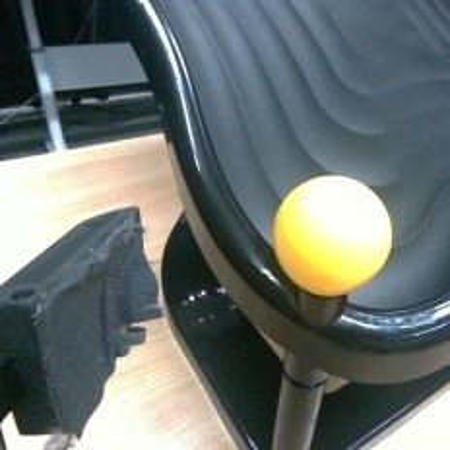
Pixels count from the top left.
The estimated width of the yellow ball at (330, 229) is 3.1 cm.
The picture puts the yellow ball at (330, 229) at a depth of 10.4 cm.
